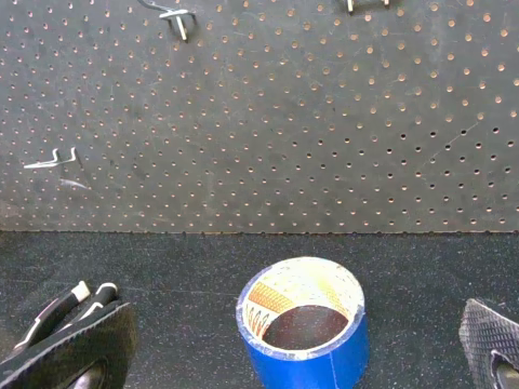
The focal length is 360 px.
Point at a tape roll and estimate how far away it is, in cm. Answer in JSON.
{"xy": [302, 302], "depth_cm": 30.1}
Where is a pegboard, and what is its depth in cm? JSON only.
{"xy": [412, 117], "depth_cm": 31.1}
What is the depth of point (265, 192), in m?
0.383
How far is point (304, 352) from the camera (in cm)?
20.3
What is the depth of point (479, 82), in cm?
28.5
